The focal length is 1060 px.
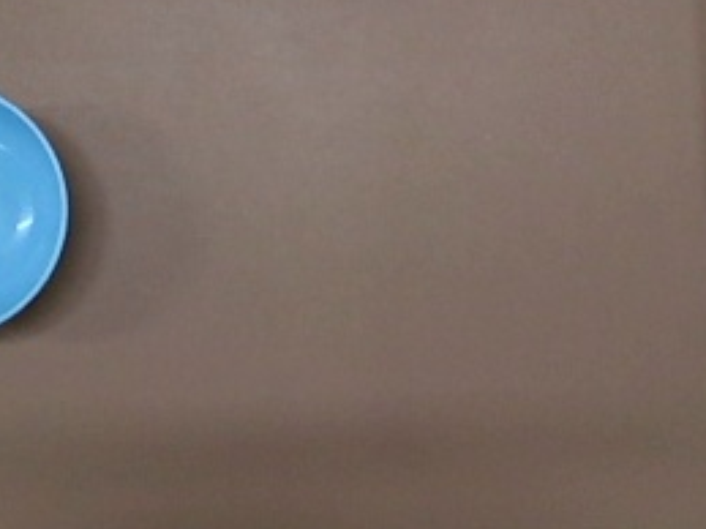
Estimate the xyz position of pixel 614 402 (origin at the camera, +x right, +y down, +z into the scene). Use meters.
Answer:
(0.148, 0.078, 0.615)

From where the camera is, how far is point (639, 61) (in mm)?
606

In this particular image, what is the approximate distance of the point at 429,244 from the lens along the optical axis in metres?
0.60

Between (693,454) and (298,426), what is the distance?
0.23 m

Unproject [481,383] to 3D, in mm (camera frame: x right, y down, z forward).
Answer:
(72, 67, 611)

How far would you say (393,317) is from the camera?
1.990 feet

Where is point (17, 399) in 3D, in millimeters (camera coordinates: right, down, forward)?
(-191, 76, 599)

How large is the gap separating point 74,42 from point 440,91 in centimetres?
21.0

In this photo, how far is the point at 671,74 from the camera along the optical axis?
1.991 ft

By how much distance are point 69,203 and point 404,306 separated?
20.0 cm

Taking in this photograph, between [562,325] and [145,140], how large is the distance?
26.0 cm

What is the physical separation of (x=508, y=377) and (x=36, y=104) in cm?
31.0

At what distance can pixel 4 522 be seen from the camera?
1.974 ft

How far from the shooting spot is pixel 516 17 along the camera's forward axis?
0.60 meters

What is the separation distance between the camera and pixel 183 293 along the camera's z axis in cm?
60.0

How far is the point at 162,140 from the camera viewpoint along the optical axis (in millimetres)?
595

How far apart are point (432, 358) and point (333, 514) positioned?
10.4cm

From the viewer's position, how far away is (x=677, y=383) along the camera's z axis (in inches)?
24.26
